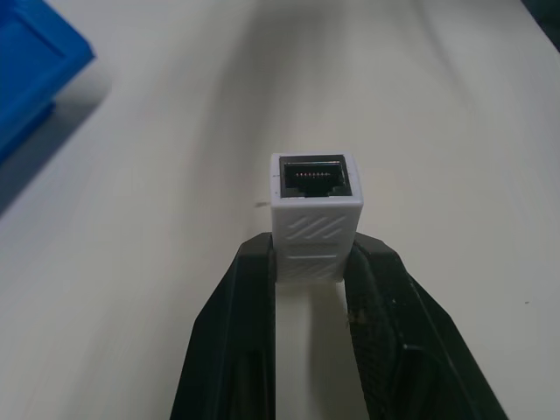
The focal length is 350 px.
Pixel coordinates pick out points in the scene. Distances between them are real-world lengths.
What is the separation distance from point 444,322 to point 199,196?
10.3 centimetres

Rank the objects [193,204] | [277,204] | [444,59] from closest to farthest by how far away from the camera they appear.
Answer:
[277,204], [193,204], [444,59]

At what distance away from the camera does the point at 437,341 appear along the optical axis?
60 millimetres

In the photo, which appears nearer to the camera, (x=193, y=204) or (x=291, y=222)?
(x=291, y=222)

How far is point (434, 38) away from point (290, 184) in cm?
19.0

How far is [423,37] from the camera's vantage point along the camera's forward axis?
0.215 m

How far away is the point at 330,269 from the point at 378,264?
0.019 meters

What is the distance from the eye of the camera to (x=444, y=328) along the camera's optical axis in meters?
0.062

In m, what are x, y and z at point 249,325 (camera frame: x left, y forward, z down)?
(0.006, 0.063, 0.021)

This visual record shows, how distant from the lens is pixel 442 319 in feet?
0.209

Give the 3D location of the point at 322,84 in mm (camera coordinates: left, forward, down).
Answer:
(-23, 188, -69)

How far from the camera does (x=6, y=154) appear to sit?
0.159 meters

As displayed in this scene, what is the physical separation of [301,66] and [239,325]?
0.566ft

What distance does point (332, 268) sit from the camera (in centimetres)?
9.2

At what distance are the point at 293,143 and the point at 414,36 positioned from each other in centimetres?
12.5

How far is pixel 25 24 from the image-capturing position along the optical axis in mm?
138

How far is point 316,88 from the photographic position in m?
0.185

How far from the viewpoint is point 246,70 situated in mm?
197

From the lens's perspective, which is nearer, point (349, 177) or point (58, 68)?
point (349, 177)

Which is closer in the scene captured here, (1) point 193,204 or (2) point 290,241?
(2) point 290,241

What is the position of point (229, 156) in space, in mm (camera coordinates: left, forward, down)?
(23, 155, -25)

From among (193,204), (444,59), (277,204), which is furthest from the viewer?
(444,59)
